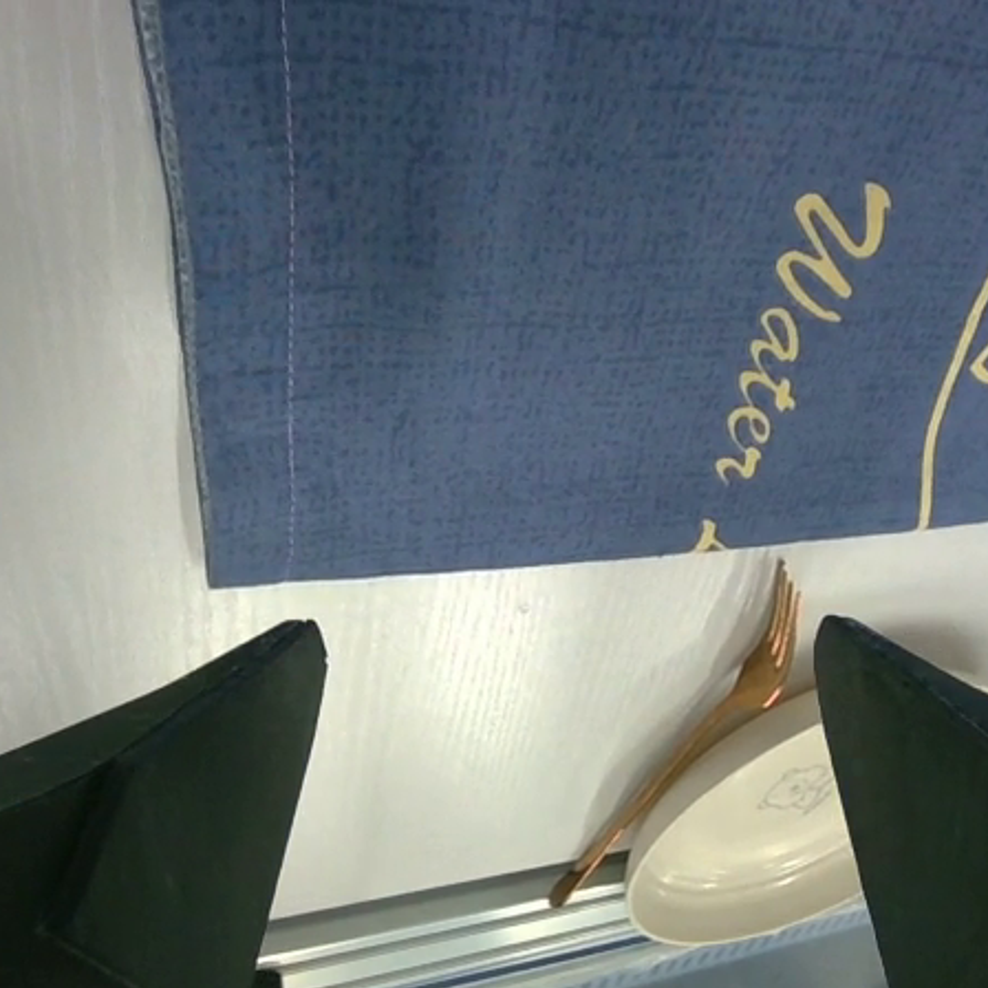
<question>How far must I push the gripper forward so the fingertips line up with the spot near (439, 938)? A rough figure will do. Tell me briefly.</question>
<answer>Still 29 mm.</answer>
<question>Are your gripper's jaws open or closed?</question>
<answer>Open</answer>
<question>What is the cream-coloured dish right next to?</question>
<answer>A copper-coloured fork</answer>
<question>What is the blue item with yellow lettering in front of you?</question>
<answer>It is a piece of blue woven-look fabric, like a cloth or placemat, with yellow printing on it.</answer>
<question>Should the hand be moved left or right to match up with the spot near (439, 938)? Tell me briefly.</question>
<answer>Left, no doubt.</answer>
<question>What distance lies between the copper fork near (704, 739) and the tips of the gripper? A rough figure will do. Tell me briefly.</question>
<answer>Distance is 210 mm.</answer>
